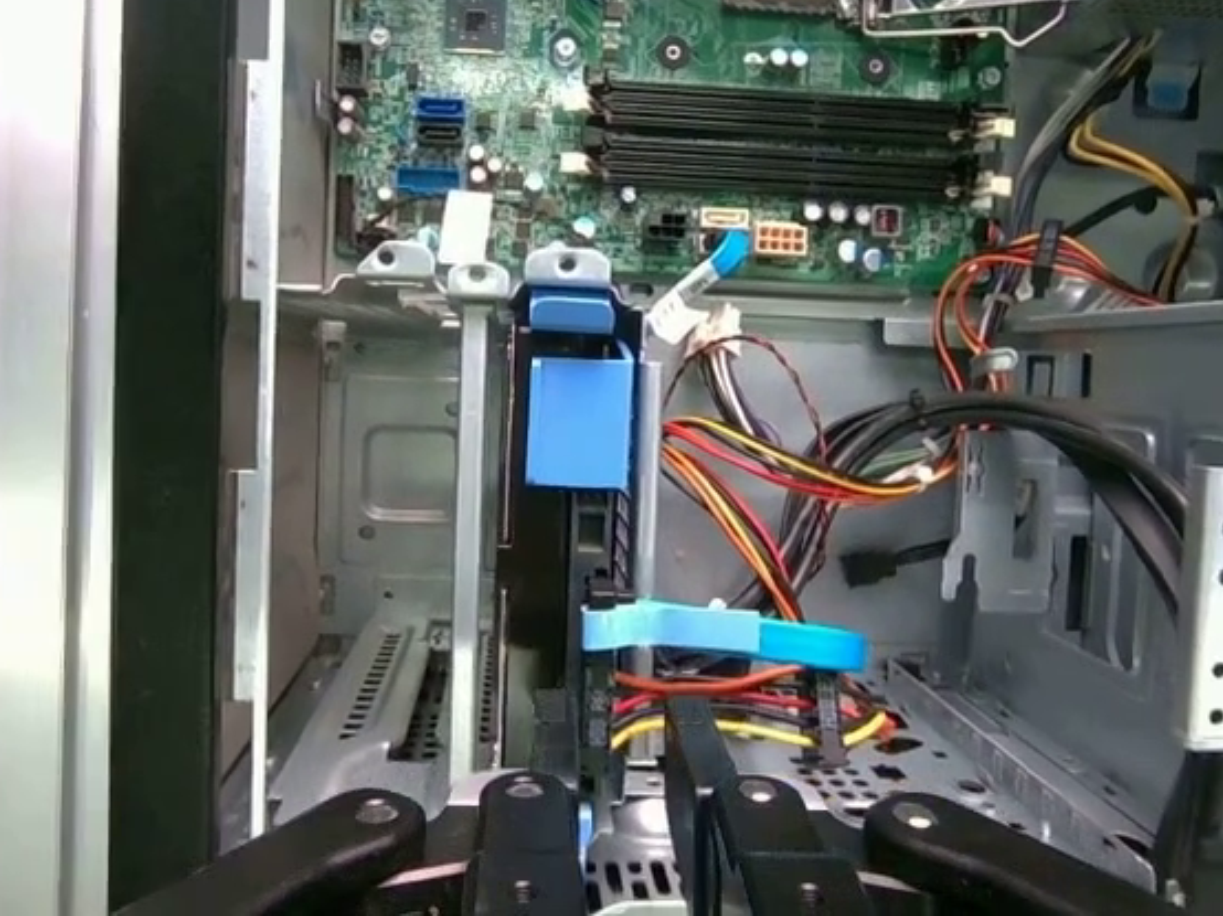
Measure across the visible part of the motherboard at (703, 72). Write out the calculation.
Actual size ~ 24.1 cm
Edges: (336, 72), (1005, 72)
Apparent size = 1005 - 336 = 669 px
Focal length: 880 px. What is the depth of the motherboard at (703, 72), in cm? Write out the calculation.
Distance from the camera = focal length * actual size / apparent size = 880 * 24.1 / 669 = 31.7 cm
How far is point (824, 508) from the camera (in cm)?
28.2
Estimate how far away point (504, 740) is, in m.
0.183
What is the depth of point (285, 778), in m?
0.198
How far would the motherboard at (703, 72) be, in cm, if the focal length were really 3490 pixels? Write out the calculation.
Distance from the camera = focal length * actual size / apparent size = 3490 * 24.1 / 669 = 125.7 cm
